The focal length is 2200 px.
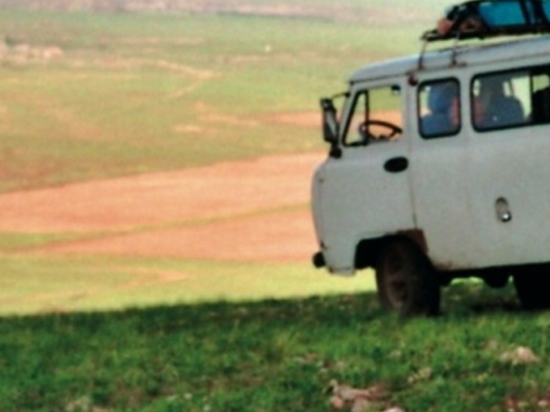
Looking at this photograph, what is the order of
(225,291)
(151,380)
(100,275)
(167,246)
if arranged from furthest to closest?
1. (167,246)
2. (100,275)
3. (225,291)
4. (151,380)

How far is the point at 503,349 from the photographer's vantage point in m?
18.4

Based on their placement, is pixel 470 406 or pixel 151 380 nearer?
pixel 470 406

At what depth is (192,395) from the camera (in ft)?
59.2

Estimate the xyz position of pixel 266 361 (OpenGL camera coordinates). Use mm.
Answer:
(-68, -1379, -19672)

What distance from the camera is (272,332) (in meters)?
22.6

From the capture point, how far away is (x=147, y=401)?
1823 centimetres

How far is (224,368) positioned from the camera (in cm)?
1947

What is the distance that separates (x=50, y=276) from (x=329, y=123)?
119 ft

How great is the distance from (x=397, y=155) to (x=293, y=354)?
3.65 metres

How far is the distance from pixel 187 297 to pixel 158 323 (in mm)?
16331

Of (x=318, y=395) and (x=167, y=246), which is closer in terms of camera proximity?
(x=318, y=395)

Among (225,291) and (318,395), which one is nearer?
(318,395)

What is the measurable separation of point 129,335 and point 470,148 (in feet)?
15.5

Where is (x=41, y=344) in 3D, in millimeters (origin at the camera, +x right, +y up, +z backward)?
(-2472, -1471, -23918)

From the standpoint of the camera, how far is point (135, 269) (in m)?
63.6

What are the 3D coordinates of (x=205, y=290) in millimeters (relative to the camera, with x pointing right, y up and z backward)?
(-1533, -1870, -49545)

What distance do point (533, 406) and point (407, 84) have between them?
6.93 m

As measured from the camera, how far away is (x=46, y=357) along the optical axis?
2207 cm

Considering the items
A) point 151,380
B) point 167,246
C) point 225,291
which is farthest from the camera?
point 167,246

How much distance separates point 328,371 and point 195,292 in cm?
2966

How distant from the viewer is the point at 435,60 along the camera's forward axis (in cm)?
2222

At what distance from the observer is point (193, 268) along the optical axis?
64.0 meters
